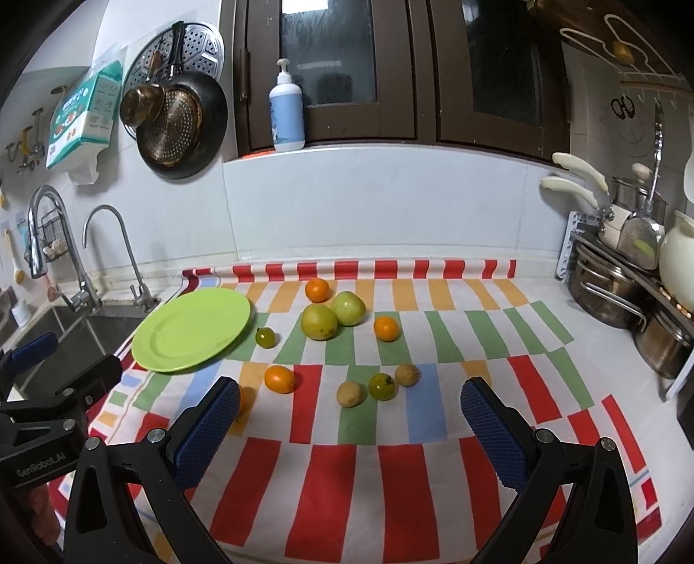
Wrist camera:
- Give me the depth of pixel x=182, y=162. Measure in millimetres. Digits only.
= 378
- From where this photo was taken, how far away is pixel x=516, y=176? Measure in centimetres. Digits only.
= 41
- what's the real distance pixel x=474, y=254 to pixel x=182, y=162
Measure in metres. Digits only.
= 0.60
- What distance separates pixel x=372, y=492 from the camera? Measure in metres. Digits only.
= 0.18
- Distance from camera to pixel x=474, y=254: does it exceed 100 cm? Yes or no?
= no
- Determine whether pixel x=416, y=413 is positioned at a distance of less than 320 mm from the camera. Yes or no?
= yes
